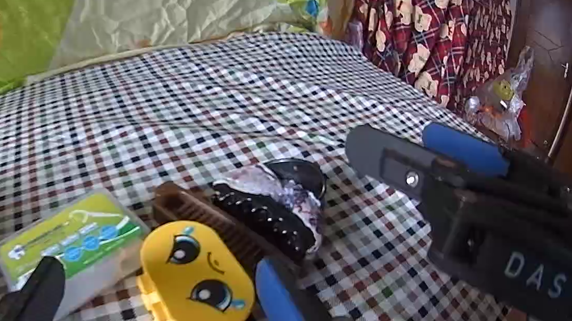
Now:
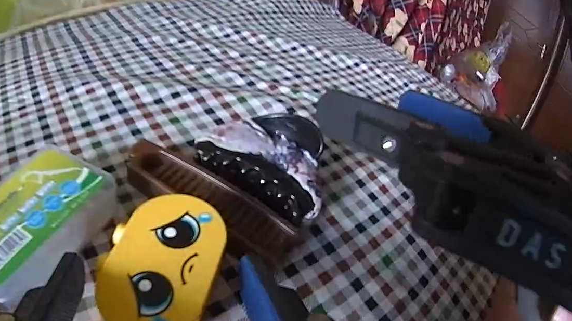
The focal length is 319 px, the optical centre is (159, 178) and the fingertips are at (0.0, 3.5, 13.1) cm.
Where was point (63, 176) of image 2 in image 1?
[105, 220]
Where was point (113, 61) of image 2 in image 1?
[145, 106]
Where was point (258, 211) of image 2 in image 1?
[263, 247]
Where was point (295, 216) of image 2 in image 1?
[297, 250]
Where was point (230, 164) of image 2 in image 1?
[242, 204]
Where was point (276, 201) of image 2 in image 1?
[281, 237]
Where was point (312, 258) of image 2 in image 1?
[314, 289]
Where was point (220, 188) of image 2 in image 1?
[232, 226]
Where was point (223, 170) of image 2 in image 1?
[236, 209]
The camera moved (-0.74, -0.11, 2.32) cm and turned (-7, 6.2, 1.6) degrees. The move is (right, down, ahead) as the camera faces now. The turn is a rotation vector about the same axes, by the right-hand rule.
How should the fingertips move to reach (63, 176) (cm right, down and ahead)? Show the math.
Match in image 1: (105, 220)
Lens distortion: small
Corrected for the turn = (105, 220) rotated by (7, -6.2, -1.6) degrees = (70, 183)
Disparity in x = 70 - 63 = 7 px, too small to triangulate
Depth ≈ 14.6 cm
Right of the camera ≈ -4.6 cm
Down from the camera ≈ -0.1 cm
Offset = (right, down, depth) - fingertips = (-4.6, -0.1, 14.6) - (0.0, 3.5, 13.1) = (-4.6, -3.6, 1.5) cm
If I closed now, would that point be between the fingertips? no
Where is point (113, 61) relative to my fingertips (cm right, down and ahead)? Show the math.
Match in image 1: (145, 106)
Lens distortion: small
Corrected for the turn = (145, 106) rotated by (7, -6.2, -1.6) degrees = (106, 63)
Disparity in x = 106 - 113 = -7 px, too small to triangulate
Depth ≈ 28.0 cm
Right of the camera ≈ -4.3 cm
Down from the camera ≈ -11.0 cm
Offset = (right, down, depth) - fingertips = (-4.3, -11.0, 28.0) - (0.0, 3.5, 13.1) = (-4.3, -14.5, 14.9) cm
If I closed now, would that point be between the fingertips? no
